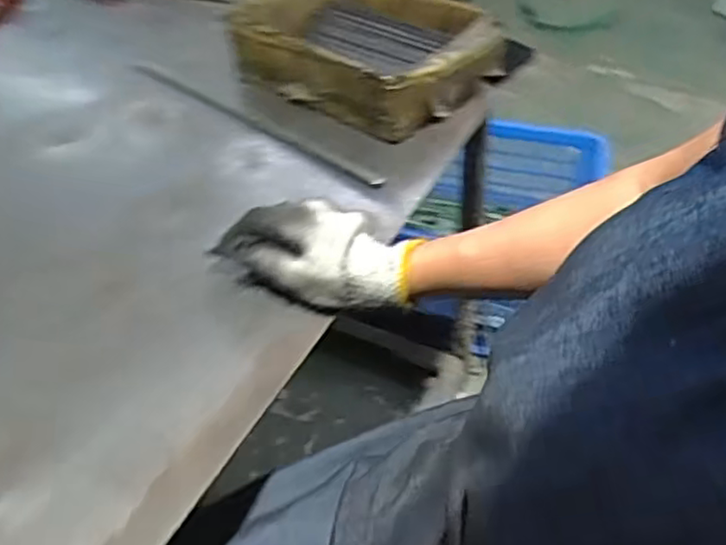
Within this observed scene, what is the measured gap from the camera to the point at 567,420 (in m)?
0.213

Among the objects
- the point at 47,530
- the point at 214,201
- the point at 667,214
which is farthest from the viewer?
the point at 214,201

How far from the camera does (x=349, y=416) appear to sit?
1.267 meters

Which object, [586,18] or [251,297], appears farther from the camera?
[586,18]

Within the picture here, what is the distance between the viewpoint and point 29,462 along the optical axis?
0.440m

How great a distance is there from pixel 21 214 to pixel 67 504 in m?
0.284

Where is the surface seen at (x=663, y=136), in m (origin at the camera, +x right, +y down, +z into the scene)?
(0.852, -0.386, 1.830)

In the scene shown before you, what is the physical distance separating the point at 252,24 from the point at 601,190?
426 millimetres

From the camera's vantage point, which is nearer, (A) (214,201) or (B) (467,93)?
(A) (214,201)

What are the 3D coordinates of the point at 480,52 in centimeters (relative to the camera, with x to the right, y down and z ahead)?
(11.6, -21.8, 65.1)

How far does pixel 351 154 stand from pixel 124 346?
0.272 metres

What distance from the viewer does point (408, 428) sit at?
530 mm

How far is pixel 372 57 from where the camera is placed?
2.470ft

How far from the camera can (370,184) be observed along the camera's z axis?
0.607 metres

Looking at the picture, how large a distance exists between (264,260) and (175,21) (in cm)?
49.6

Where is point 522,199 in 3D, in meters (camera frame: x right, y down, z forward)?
(0.351, -0.161, 1.446)

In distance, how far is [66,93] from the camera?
802mm

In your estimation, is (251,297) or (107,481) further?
(251,297)

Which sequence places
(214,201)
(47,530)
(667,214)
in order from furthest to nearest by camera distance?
1. (214,201)
2. (47,530)
3. (667,214)

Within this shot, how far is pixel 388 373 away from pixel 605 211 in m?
0.894

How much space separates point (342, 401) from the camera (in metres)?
1.266

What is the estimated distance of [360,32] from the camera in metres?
0.765

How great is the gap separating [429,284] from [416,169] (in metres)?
0.188
